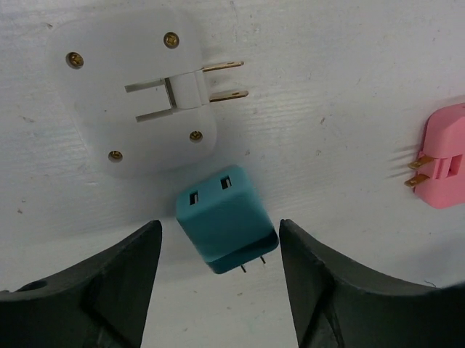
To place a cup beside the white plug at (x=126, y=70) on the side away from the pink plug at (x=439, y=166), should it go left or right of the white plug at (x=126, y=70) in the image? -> left
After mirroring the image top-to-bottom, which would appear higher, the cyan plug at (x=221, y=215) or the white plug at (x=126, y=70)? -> the cyan plug
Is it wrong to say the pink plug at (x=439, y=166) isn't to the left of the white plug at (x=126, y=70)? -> no
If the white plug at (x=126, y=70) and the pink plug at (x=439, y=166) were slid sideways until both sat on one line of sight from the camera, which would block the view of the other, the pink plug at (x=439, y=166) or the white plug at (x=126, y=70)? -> the white plug
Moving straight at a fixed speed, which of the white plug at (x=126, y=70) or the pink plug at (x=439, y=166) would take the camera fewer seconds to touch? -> the white plug
